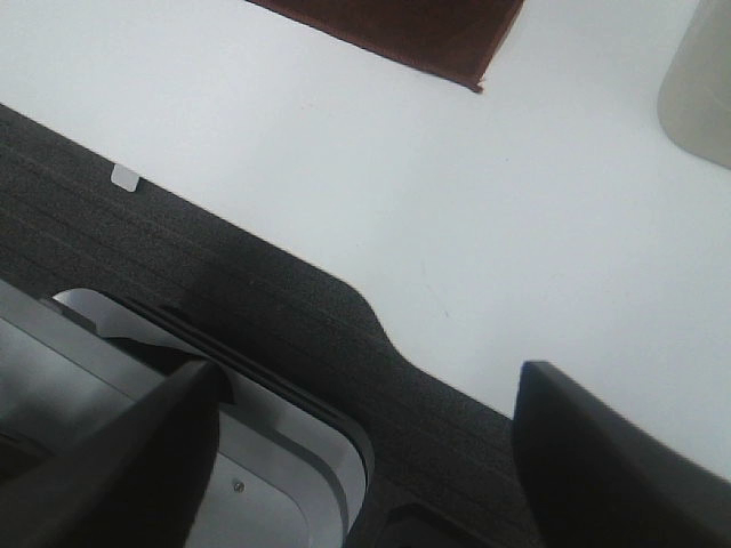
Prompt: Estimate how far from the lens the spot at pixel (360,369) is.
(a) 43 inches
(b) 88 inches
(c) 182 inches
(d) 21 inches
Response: (a)

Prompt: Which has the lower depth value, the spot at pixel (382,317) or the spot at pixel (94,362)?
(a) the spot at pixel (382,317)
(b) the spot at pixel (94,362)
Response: (a)

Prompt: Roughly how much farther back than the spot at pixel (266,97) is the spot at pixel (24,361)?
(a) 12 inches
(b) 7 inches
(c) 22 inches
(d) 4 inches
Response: (b)

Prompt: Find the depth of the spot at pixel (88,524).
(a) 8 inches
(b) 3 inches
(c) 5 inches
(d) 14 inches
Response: (b)

